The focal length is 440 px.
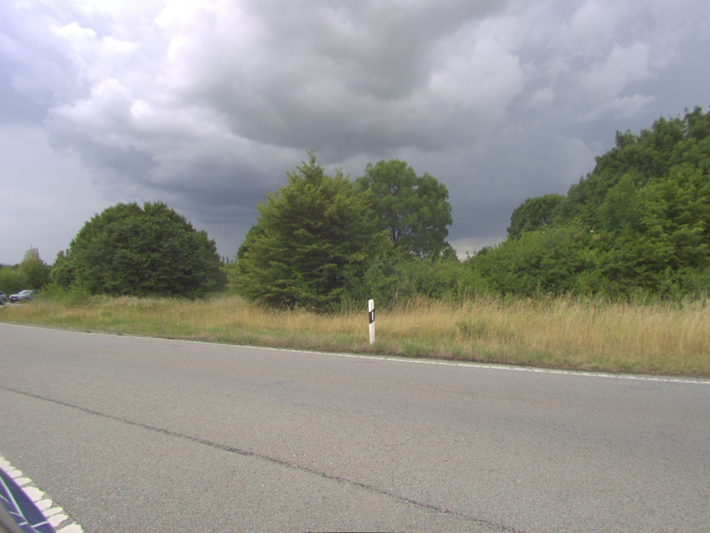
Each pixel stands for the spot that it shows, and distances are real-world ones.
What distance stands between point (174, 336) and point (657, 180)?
23.7 metres

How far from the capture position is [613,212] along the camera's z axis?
68.7 feet

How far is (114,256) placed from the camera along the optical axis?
29.6m

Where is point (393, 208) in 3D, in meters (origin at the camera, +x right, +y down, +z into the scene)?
(2.05, -2.99, 23.42)

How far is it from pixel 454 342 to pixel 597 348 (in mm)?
2971

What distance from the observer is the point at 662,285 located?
1842 centimetres

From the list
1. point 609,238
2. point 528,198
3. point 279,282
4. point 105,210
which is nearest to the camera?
point 279,282

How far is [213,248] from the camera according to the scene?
66.4 m

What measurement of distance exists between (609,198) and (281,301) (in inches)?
630

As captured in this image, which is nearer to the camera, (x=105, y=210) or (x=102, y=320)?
(x=102, y=320)

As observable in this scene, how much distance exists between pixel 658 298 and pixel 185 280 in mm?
27532

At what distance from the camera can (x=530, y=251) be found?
64.3 feet

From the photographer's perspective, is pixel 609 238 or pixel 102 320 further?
pixel 609 238

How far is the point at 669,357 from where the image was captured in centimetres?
851

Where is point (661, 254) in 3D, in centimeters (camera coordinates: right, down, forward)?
(1264, -47, 1827)

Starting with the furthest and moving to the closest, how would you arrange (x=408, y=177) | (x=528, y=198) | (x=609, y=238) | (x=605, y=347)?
1. (x=528, y=198)
2. (x=408, y=177)
3. (x=609, y=238)
4. (x=605, y=347)

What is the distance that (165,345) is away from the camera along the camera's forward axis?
10591mm

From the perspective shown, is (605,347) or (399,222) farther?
(399,222)

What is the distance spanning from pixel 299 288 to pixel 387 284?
408 centimetres

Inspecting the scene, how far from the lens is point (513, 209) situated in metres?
44.0

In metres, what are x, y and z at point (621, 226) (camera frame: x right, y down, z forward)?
(12.55, -1.81, 20.86)

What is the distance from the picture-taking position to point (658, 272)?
62.0 ft

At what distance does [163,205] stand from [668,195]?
38432mm
